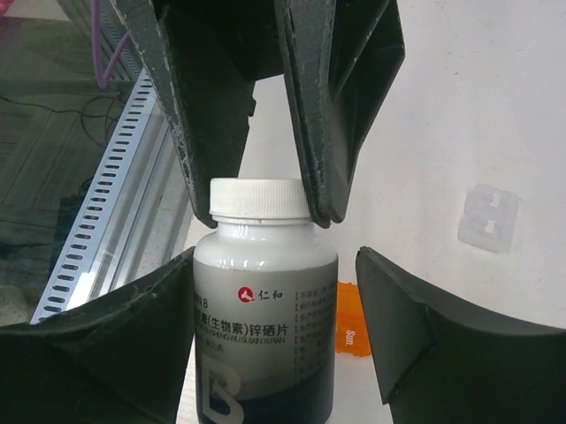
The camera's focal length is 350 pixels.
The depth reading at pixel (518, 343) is 1.9 in.
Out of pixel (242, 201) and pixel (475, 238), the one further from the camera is pixel (475, 238).
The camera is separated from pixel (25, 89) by 17.9 in.
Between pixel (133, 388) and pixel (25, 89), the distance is 20.9 in.
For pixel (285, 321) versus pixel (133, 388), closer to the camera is pixel (133, 388).
